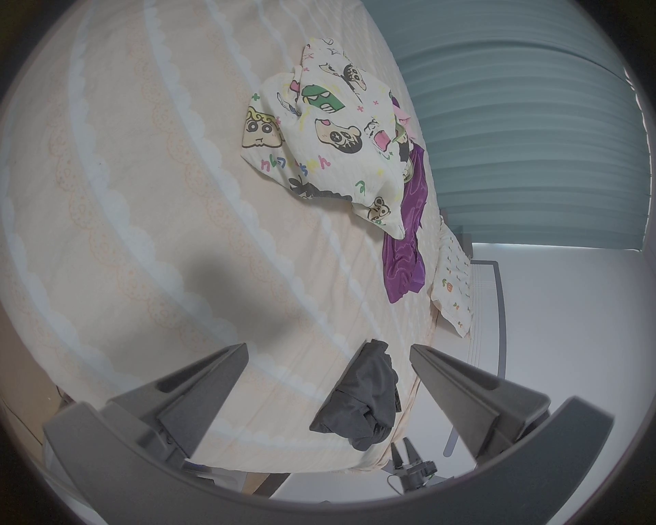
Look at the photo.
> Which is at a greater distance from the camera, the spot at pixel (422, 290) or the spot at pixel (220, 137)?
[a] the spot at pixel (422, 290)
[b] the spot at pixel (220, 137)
a
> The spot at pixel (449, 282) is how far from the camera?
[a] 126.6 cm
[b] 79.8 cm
b
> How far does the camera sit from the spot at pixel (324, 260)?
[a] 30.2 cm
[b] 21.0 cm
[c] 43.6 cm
b
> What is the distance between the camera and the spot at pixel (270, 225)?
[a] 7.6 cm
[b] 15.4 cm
b
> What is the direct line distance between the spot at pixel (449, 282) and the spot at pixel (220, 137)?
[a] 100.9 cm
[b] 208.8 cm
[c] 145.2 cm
a
